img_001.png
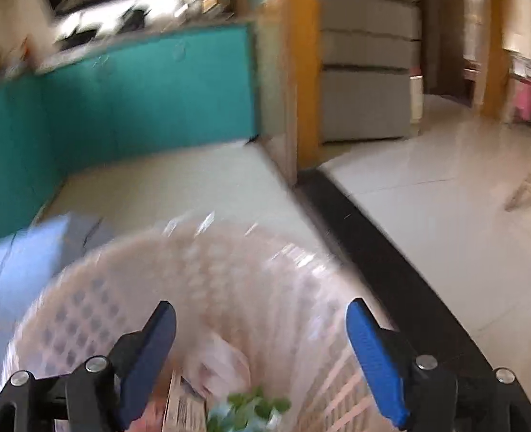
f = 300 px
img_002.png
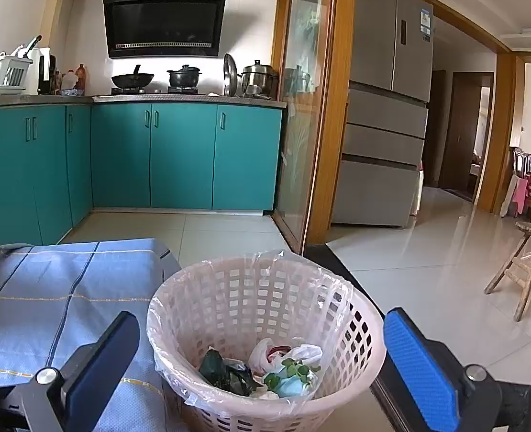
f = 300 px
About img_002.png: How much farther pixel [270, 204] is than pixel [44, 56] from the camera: 1.060 m.
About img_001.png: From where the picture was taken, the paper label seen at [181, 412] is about 0.213 m away.
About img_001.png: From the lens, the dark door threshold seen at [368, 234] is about 0.983 m away.
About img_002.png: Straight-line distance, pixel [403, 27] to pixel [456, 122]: 2.943 m.
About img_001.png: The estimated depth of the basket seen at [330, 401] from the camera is 0.199 m.
